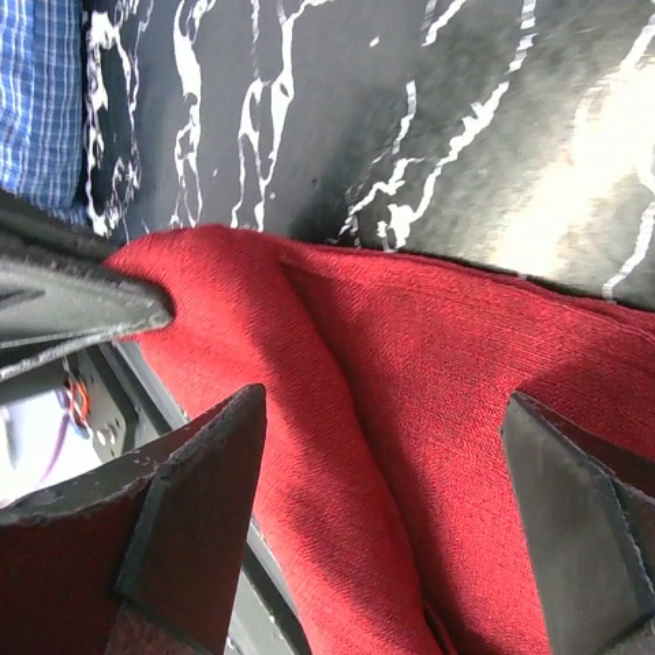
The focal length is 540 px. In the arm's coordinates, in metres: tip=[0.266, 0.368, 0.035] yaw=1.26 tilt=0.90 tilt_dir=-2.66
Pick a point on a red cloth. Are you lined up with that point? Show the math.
Red cloth: pixel (388, 358)
Spot straight below the gripper: (429, 380)
Gap right in the picture: about -0.016 m
Gap up in the picture: about 0.003 m
Picture right, in the arm's axes = (cos(yaw), sin(yaw)) = (cos(1.26), sin(1.26)) = (0.306, 0.952)
Picture up, in the arm's axes = (-sin(yaw), cos(yaw)) = (-0.952, 0.306)
Move = gap right * picture right + gap up * picture up = -0.016 * (0.306, 0.952) + 0.003 * (-0.952, 0.306) = (-0.008, -0.014) m
Goal = tip + move = (0.266, 0.368) + (-0.008, -0.014) = (0.258, 0.354) m
Distance to move = sqrt((-0.008)^2 + (-0.014)^2) = 0.016 m
Lined up (within 0.02 m)? 0.016 < 0.02, so yes
